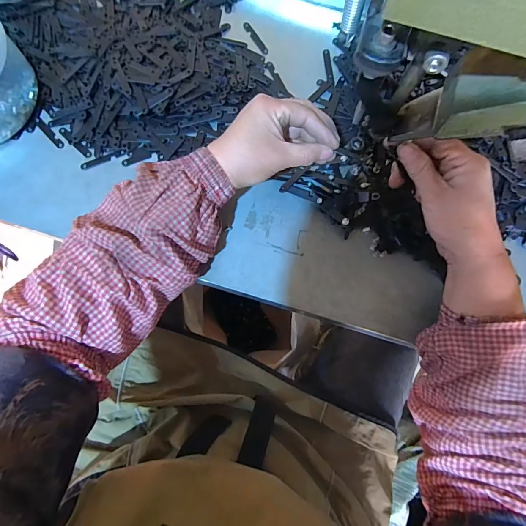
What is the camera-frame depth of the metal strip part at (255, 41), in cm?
43.1
